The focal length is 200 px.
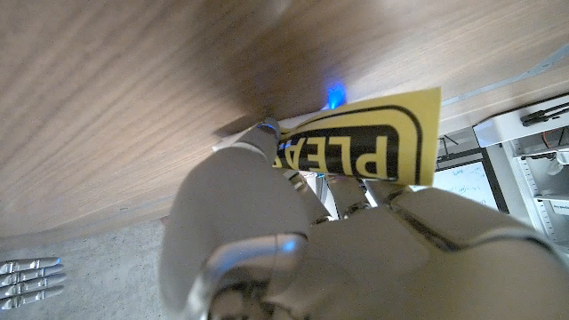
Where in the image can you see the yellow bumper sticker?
(369, 146)

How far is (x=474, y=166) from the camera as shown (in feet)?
5.133

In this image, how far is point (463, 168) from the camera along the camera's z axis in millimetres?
1587

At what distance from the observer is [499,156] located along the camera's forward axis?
1.601 m

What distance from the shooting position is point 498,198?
4.944ft

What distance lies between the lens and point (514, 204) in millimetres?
1504

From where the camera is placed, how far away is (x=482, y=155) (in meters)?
1.584

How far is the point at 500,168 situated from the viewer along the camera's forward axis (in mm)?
1574
